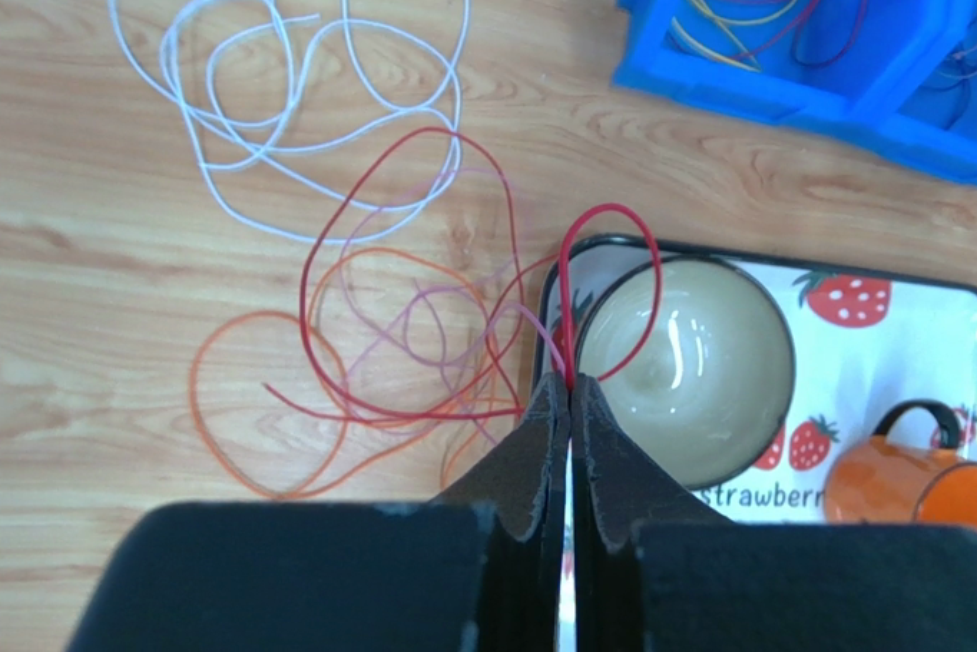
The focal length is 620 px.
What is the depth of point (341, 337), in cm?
35.8
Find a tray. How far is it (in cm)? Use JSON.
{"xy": [944, 351], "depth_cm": 45.3}
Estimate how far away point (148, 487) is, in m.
0.334
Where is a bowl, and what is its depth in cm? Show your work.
Position in the image: (694, 373)
Edges: (618, 284), (773, 439)
Span in pixels = √((773 − 618)² + (439 − 284)²) = 219 px
Actual span ≈ 12.6 cm
Depth = focal length × actual span / span in pixels = 620 × 12.6 / 219 = 35.7 cm
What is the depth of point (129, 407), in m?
0.332
